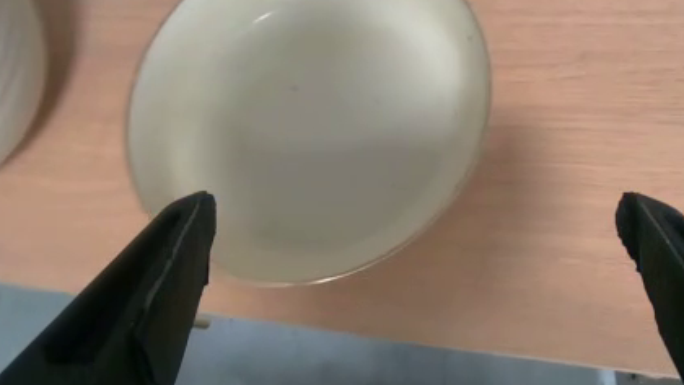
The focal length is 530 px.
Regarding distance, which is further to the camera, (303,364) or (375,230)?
(303,364)

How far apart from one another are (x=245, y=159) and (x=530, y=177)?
12.8 centimetres

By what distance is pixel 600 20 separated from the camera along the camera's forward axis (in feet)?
0.764

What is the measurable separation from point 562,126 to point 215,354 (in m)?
0.939

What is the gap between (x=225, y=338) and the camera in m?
1.033

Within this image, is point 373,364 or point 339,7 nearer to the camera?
point 339,7

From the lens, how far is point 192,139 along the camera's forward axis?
10.33 inches

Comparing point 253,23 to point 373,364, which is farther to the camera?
point 373,364

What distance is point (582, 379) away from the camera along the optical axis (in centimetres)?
84.6

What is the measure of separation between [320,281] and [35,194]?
0.515 ft

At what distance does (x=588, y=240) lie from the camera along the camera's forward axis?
202 mm

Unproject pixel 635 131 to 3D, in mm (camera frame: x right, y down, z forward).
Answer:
(122, -25, 212)

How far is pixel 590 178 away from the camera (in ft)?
0.690

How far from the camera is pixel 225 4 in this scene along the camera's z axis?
0.264 m

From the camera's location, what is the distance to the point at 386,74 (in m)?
0.248

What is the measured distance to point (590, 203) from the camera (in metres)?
0.207

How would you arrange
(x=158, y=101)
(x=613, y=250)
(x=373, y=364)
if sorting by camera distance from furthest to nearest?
(x=373, y=364) > (x=158, y=101) > (x=613, y=250)

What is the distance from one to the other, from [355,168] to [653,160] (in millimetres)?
123

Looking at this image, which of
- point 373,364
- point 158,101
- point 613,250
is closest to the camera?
point 613,250

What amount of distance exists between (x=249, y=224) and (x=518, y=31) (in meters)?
0.149

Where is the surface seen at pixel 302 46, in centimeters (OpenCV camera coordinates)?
(-1.9, -7.1, 26.5)

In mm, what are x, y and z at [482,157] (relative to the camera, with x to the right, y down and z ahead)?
(60, -15, 224)
